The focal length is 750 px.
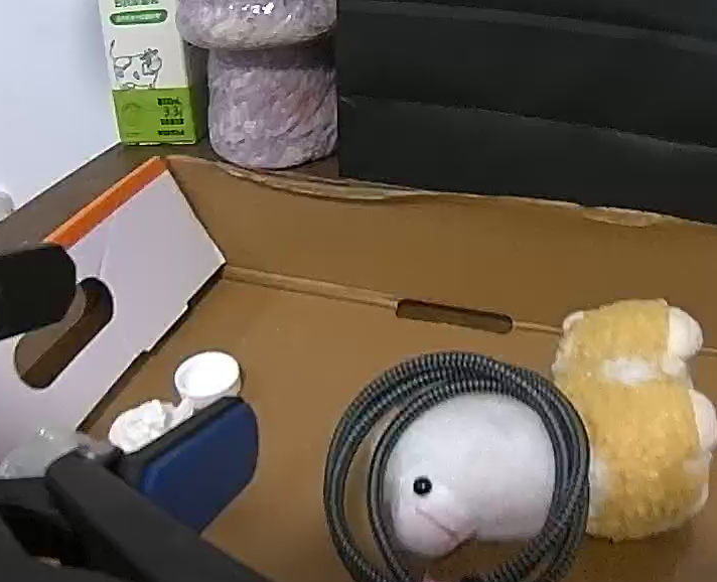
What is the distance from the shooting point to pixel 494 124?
1.450 ft

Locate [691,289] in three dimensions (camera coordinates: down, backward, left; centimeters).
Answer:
(0.1, -31.7, -15.0)

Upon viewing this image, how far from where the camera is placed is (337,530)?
0.238 m

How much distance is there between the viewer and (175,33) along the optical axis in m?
0.544

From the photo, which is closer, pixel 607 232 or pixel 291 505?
pixel 291 505

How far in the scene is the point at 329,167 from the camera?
1.785ft

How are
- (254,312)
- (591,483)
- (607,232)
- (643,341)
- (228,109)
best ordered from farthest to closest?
(228,109)
(254,312)
(607,232)
(643,341)
(591,483)

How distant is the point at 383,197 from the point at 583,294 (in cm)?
10.6

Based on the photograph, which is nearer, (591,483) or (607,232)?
(591,483)

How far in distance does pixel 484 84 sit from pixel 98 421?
28.8cm

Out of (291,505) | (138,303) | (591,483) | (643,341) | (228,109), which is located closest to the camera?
(591,483)

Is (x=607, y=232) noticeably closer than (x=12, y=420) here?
No

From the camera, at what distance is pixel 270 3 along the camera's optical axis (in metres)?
0.463

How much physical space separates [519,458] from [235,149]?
0.375 metres

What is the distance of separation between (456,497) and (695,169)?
10.39 inches

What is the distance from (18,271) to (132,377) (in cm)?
20.4

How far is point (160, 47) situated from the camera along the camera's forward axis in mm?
553

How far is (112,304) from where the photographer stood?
1.155 feet

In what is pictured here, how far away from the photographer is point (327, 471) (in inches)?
9.89

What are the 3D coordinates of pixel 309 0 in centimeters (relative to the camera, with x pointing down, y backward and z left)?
(-19.0, -47.0, 3.7)

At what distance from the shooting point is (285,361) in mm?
359

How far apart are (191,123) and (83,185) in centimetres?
10.2

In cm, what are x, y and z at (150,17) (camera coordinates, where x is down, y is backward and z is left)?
(-20.5, -54.0, 16.8)
